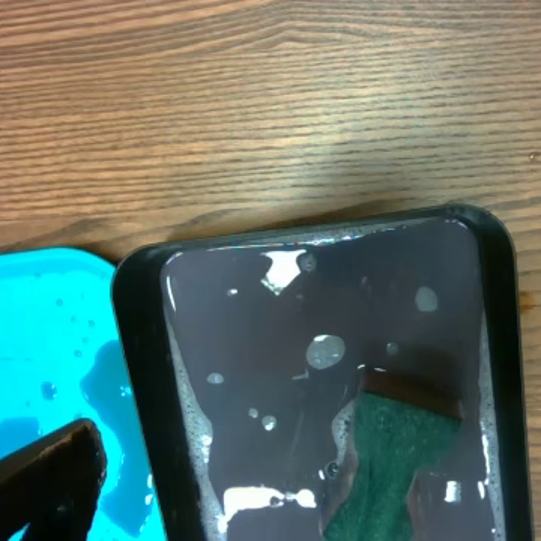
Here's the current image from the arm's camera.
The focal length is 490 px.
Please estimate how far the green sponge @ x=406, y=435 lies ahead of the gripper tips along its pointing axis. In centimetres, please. About 11.4 cm.
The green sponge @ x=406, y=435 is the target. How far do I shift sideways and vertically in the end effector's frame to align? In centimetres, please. 3.5 cm to the right and 10.4 cm down.
